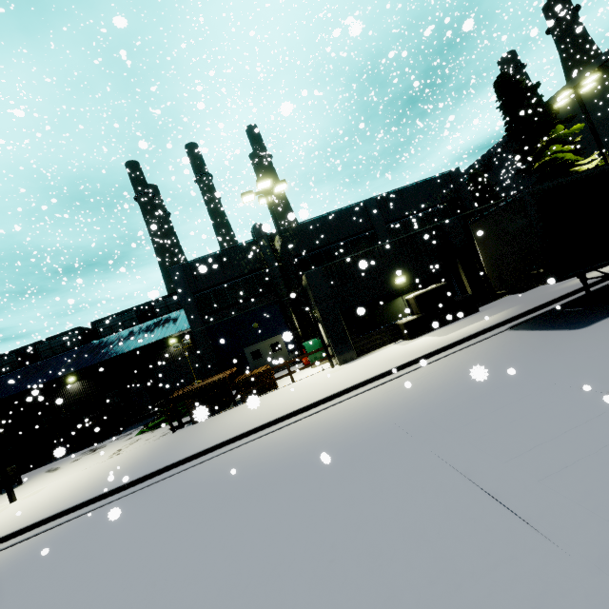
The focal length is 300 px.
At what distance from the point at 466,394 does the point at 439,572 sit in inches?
184

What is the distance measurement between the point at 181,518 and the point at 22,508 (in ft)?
33.1

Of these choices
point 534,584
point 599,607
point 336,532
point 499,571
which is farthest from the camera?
point 336,532

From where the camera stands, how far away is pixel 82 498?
10.0 m

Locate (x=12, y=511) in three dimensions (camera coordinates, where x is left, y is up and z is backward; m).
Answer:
(11.33, -8.04, -11.83)

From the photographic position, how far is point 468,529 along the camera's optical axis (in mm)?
3639

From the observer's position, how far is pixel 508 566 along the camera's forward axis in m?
3.05

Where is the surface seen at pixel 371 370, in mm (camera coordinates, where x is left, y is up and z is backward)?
(-2606, -2569, -11828)

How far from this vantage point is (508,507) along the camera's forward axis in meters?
3.70

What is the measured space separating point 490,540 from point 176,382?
29969 millimetres

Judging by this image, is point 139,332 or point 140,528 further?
point 139,332

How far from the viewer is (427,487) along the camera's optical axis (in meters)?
4.61

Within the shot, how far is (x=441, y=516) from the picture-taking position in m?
3.98

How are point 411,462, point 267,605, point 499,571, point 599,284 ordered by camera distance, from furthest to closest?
point 599,284 > point 411,462 > point 267,605 > point 499,571

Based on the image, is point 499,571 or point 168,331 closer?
point 499,571

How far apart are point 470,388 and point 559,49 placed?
52.8m

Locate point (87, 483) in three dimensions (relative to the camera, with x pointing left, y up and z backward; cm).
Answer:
(828, -683, -1159)

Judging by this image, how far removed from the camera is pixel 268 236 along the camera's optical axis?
23.7m

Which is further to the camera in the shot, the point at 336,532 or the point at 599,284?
the point at 599,284

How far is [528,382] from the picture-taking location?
6.65m

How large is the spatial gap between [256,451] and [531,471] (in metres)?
6.80

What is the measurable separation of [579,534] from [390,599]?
2.04 m

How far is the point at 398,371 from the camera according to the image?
11.0 m
